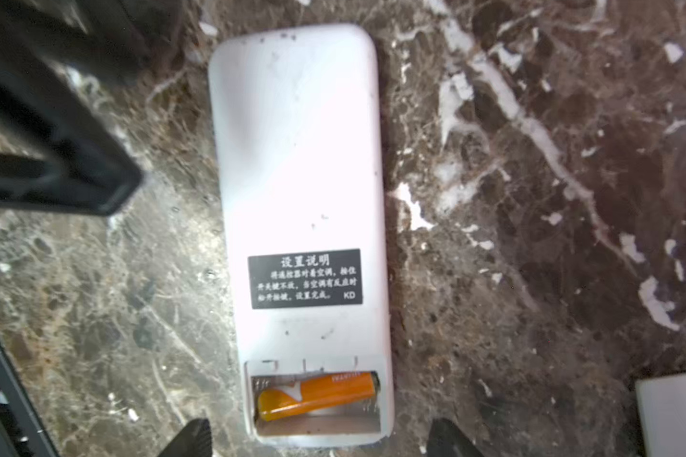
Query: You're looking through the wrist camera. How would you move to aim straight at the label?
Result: left: 4 millimetres and up: 32 millimetres
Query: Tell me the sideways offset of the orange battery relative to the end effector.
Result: right: 4 millimetres
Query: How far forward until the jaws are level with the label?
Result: around 31 millimetres
